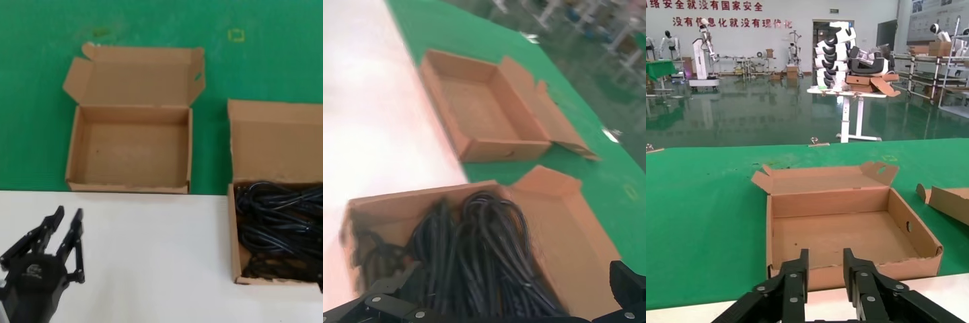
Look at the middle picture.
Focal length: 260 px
I'd like to know which is nearer the camera: the point at (498, 254) or the point at (500, 100).
the point at (498, 254)

Give me the depth of the point at (557, 288). Use m. A rough figure will do.
0.28m

Of the point at (570, 40) and the point at (352, 57), is the latter farther from the camera? (yes/no)
no

Is the separation between the point at (514, 49) and the camera under 1m? (yes/no)
yes

For this image, determine the depth of the point at (642, 293). Use m. A rough figure will do.
0.11m

